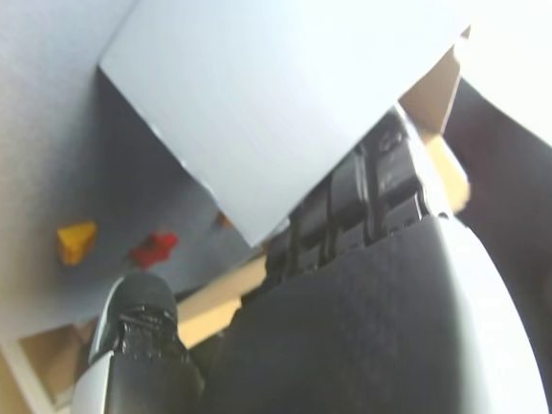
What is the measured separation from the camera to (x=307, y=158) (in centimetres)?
14.7

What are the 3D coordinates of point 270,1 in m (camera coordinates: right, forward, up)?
(-0.003, 0.162, 0.104)

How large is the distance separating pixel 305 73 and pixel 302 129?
0.089 feet

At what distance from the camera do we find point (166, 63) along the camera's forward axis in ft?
0.612

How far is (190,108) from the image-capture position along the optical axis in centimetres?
17.7

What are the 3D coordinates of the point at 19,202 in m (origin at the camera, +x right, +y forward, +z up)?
(-0.196, 0.249, 0.004)

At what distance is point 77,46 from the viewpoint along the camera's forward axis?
0.192 m

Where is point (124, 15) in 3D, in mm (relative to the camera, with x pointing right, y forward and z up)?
(-91, 197, 116)

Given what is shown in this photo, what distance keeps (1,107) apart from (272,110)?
0.534 ft

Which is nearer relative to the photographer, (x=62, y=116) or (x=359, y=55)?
(x=359, y=55)

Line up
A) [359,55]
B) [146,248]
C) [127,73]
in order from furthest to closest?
[146,248]
[127,73]
[359,55]

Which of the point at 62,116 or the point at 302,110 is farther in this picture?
the point at 62,116

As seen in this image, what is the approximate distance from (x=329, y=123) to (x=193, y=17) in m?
0.105

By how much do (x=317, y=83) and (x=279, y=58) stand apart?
2.5 centimetres

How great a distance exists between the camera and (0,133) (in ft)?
0.661

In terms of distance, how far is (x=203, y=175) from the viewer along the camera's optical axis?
171mm

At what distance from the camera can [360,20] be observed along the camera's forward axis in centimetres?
14.3

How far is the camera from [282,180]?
0.152 meters

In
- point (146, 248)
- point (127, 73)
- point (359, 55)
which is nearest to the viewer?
point (359, 55)

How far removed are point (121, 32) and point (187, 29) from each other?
2.01 inches

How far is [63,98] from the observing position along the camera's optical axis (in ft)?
0.692

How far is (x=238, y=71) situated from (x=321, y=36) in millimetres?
45
